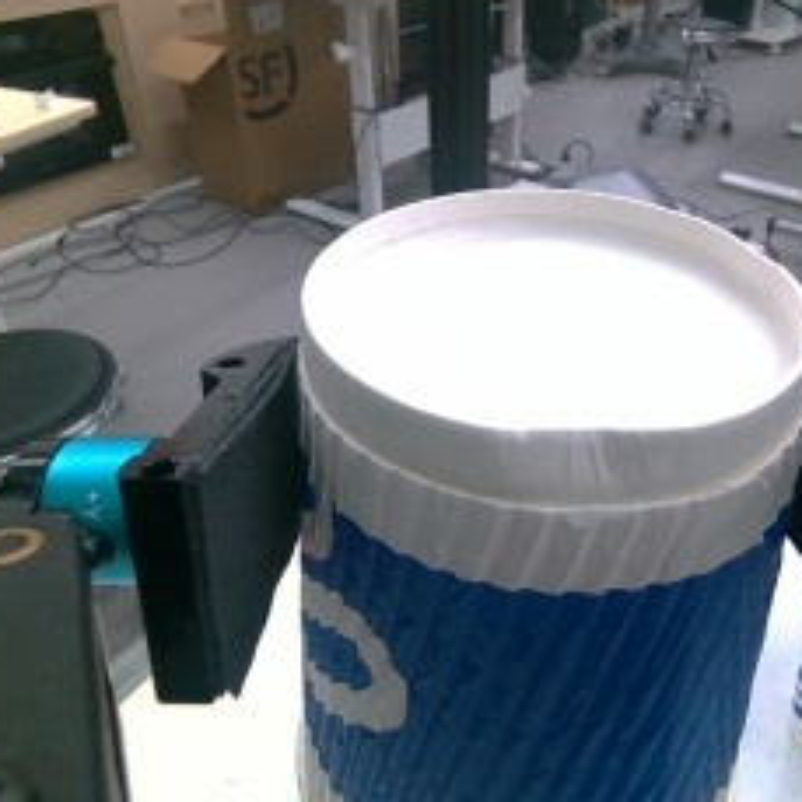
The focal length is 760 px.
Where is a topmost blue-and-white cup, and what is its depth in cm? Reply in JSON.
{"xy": [551, 541], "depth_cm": 7.0}
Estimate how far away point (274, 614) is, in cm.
49.1
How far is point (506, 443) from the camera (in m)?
0.068
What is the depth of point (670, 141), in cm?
315.0
